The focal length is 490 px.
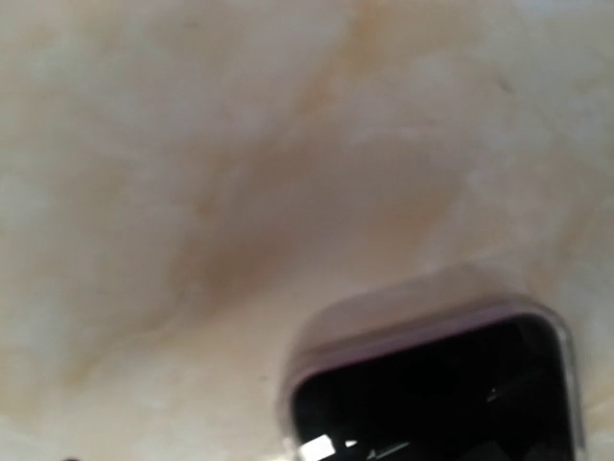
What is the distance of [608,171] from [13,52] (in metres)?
0.167

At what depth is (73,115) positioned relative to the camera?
0.122m

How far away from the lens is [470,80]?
11.7 cm

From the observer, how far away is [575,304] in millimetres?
122

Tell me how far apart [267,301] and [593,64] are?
0.351 ft

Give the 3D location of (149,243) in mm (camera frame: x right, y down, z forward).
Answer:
(-40, 3, 125)

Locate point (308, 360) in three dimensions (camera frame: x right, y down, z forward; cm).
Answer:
(0.2, 3.4, 12.6)

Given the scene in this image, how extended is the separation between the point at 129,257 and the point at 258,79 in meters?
0.057

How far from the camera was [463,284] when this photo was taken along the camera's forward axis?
12.2cm

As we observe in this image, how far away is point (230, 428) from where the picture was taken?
129 mm

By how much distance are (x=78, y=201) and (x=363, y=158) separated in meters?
0.076

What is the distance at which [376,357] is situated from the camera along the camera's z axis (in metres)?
0.122

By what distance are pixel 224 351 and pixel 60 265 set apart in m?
0.051

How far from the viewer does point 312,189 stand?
4.79 inches

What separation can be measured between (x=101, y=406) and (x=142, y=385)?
1.5 centimetres

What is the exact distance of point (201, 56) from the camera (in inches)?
4.70

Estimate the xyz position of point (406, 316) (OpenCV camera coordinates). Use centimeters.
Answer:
(2.7, 2.2, 12.4)

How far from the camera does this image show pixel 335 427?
0.124 meters
